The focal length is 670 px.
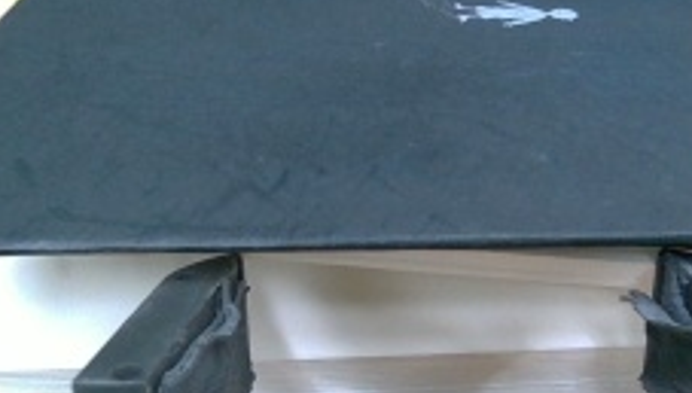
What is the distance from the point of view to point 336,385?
0.11 meters

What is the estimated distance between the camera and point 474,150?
3.79 inches

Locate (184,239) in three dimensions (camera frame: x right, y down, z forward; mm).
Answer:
(-20, 5, 83)

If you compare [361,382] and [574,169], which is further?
[361,382]

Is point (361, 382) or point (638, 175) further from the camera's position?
point (361, 382)

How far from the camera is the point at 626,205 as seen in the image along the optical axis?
0.09 metres

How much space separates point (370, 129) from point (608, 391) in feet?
0.23

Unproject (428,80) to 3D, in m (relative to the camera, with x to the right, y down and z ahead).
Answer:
(0.015, -0.021, 0.121)

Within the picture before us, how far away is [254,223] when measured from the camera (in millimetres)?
84

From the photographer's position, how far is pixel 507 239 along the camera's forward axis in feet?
0.27

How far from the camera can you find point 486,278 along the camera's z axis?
0.306ft

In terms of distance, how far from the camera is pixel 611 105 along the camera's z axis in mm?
110

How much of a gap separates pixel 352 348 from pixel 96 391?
0.148 feet

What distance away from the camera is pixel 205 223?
0.09 metres

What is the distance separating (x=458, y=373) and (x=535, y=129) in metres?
0.05

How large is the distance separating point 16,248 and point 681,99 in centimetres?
10.5

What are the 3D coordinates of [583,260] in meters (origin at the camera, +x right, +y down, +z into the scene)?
(0.034, 0.009, 0.092)

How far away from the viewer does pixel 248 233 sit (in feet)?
0.27

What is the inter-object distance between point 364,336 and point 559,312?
0.097 ft
